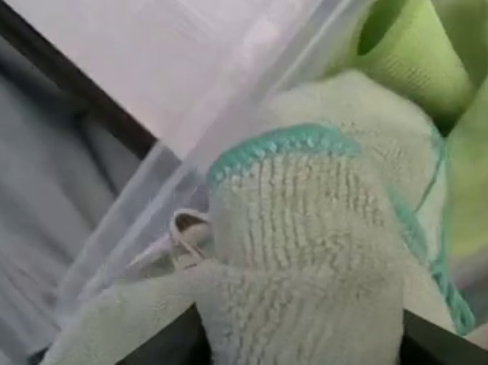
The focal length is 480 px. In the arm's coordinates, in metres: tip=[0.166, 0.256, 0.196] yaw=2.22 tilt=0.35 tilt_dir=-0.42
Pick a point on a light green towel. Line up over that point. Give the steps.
Light green towel: at (310, 264)
Going straight down, the gripper lands at: (298, 319)
Error right in the image: about 0.004 m
Error up in the image: about 0.023 m
Image right, in the arm's axes = (cos(yaw), sin(yaw)) = (cos(2.22), sin(2.22)) = (-0.605, 0.797)
Image up, in the arm's axes = (-sin(yaw), cos(yaw)) = (-0.797, -0.605)
Move = error right * image right + error up * image up = 0.004 * (-0.605, 0.797) + 0.023 * (-0.797, -0.605) = (-0.021, -0.011) m
Goal = tip + move = (0.166, 0.256) + (-0.021, -0.011) = (0.145, 0.245) m
Distance to move = sqrt((-0.021)^2 + (-0.011)^2) = 0.024 m
Lined up already (within 0.02 m)? 0.024 >= 0.02, so no
